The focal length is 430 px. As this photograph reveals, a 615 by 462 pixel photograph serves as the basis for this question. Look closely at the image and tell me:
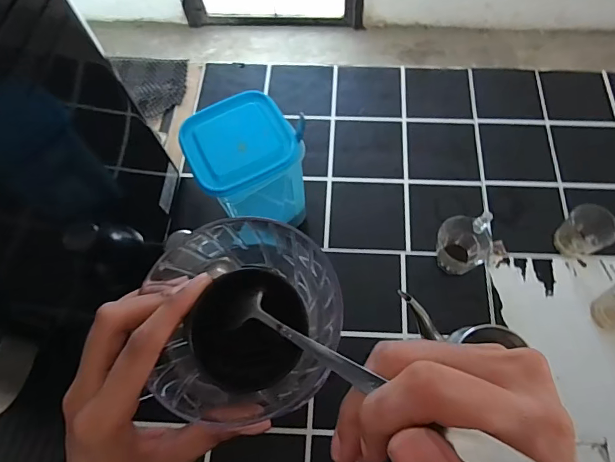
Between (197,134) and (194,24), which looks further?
(194,24)

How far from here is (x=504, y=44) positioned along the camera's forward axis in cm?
209.2

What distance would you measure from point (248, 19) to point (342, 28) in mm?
477

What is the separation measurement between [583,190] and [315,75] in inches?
16.32

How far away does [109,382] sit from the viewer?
8.73 inches

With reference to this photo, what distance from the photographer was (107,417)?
0.217 metres

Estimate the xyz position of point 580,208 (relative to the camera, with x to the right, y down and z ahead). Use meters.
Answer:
(0.320, -0.027, 0.480)

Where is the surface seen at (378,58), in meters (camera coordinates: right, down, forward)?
(0.365, -0.876, 2.155)

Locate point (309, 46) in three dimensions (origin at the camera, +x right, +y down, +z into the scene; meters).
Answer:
(0.013, -0.914, 2.122)

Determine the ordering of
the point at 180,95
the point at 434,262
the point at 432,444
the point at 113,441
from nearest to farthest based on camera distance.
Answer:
the point at 432,444
the point at 113,441
the point at 434,262
the point at 180,95

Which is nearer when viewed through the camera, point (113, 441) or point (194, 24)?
point (113, 441)

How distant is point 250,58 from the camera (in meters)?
2.109

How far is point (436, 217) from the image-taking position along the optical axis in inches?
20.80

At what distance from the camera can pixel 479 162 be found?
560 millimetres

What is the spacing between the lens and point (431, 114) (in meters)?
0.593

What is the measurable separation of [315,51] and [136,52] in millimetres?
870

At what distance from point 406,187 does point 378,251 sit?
0.097 meters

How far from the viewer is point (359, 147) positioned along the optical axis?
583 millimetres

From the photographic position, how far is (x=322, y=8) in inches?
81.63

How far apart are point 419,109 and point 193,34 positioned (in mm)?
1941

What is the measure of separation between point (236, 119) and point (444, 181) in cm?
28.3

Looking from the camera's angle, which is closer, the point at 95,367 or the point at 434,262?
the point at 95,367

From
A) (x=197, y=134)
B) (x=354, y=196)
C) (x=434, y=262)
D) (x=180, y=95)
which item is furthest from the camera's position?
(x=180, y=95)
